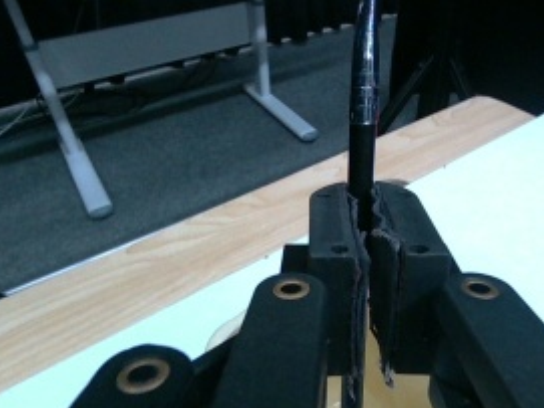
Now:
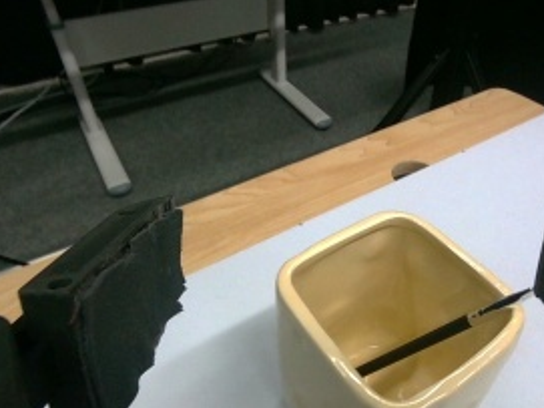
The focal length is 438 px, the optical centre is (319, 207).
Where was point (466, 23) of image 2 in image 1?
[449, 29]
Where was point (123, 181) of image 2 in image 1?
[104, 204]
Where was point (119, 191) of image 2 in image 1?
[100, 214]
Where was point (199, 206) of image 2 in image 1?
[158, 238]
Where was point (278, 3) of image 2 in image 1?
[258, 16]
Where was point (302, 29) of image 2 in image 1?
[285, 41]
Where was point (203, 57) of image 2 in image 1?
[186, 73]
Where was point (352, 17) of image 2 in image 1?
[335, 27]
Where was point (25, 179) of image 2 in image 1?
[2, 206]
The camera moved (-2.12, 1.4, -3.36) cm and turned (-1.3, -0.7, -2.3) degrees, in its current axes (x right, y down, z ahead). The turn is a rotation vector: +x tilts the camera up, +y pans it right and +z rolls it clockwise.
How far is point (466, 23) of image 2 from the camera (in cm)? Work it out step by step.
Match in image 1: (449, 29)
Lens distortion: small
Without the rotation = (449, 29) rotated by (1.3, 0.7, 2.3) degrees = (463, 22)
Disparity in x = 463 - 466 = -3 px, too small to triangulate
Estimated depth ≈ 134.9 cm
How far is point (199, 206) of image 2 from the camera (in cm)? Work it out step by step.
Match in image 1: (158, 238)
Lens distortion: small
Without the rotation = (158, 238) rotated by (1.3, 0.7, 2.3) degrees = (163, 222)
Disparity in x = 163 - 199 = -36 px
Pixels from centre = 163 - 319 = -156 px
Depth = (focal length × move right - pixels from centre × move ahead) / disparity = (438 × (-2.12) - (-156) × (-3.36)) / (-36) = (-928.56 - 524.16) / (-36) = -1452.72 / (-36) = 40.4 cm
